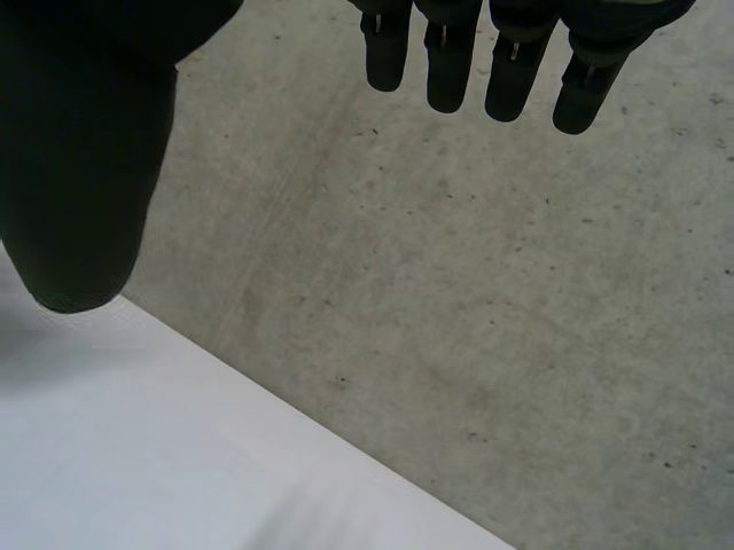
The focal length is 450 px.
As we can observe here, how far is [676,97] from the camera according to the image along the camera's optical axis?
22.91 inches

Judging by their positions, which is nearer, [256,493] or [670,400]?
[256,493]

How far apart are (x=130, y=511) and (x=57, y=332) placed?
11.44 inches

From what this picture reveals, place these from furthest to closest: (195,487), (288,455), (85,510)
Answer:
(288,455) → (195,487) → (85,510)

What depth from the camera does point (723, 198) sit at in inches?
22.49

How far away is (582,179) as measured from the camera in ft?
1.989

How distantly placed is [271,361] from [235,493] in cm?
27.0

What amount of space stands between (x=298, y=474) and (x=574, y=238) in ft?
1.527

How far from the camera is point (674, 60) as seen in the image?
0.582 metres

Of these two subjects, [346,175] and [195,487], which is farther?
[346,175]

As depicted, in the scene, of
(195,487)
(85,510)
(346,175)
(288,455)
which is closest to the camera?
(85,510)

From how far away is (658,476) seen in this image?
589 millimetres

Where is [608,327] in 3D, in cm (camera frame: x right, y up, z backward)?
(32.8, -7.5, -60.1)

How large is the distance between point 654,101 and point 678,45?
0.076 meters

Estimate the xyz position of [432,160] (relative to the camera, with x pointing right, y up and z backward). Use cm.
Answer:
(10.0, 15.8, -64.8)

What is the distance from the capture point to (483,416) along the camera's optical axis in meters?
0.635

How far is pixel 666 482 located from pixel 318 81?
0.739m

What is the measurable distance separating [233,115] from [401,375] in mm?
480

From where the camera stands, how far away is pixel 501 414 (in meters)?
0.630

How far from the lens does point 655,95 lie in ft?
1.926

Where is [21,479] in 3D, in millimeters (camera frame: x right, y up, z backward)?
(-260, -158, -340)

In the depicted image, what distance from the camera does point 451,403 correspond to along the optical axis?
2.114ft
